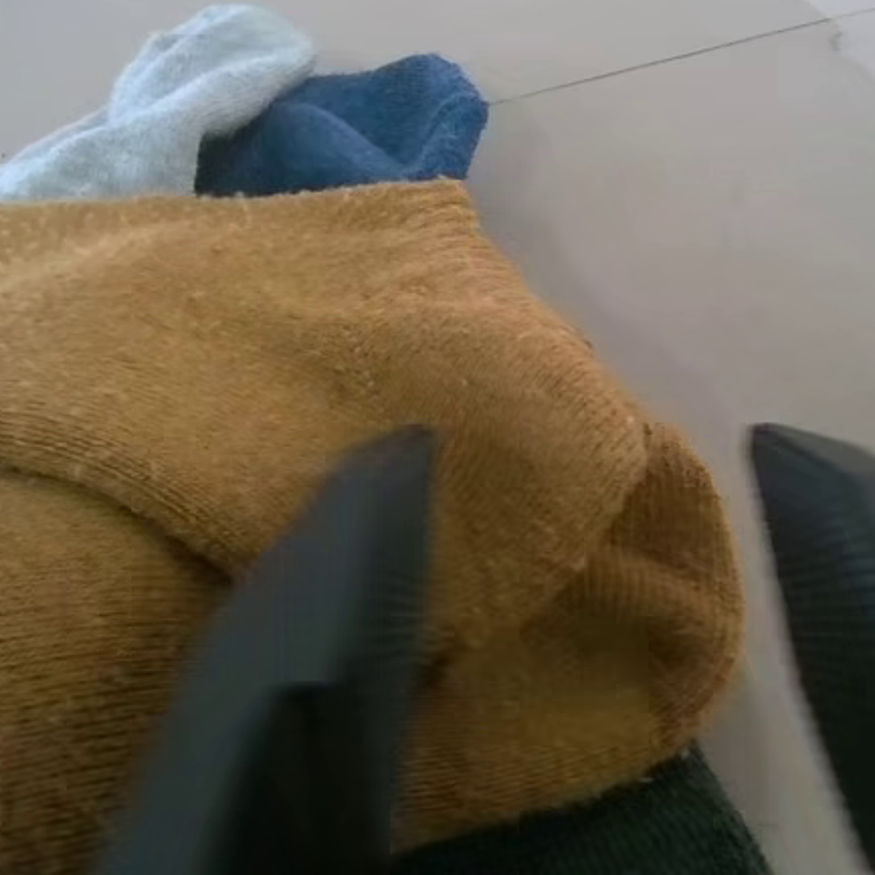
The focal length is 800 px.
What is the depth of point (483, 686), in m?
0.094
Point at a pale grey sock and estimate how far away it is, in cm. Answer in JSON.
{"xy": [178, 98], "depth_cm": 18.9}
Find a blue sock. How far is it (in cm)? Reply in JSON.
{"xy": [360, 126], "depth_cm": 20.3}
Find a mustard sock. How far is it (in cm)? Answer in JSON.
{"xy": [279, 370], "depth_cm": 11.2}
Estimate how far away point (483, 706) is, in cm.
9.2
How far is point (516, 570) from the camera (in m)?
0.098
